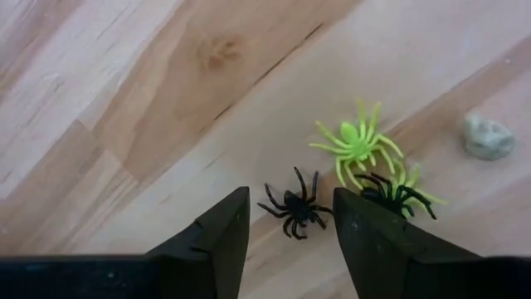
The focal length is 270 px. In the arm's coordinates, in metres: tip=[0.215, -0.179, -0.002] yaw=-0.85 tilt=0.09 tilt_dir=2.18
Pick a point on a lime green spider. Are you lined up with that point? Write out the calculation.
Lime green spider: at (360, 142)
Going straight down, the gripper lands at: (292, 193)
Gap right in the picture ~ 0.025 m
Gap up in the picture ~ 0.024 m
Picture right, in the arm's axes = (cos(yaw), sin(yaw)) = (cos(-0.85), sin(-0.85)) = (0.660, -0.751)
Picture up, in the arm's axes = (-sin(yaw), cos(yaw)) = (0.751, 0.660)
Move = gap right * picture right + gap up * picture up = 0.025 * (0.660, -0.751) + 0.024 * (0.751, 0.660) = (0.035, -0.003) m
Goal = tip + move = (0.215, -0.179) + (0.035, -0.003) = (0.250, -0.182) m
Length of the move = sqrt(0.035**2 + (-0.003)**2) = 0.035 m
Lined up (within 0.02 m)? 0.035 >= 0.02, so no
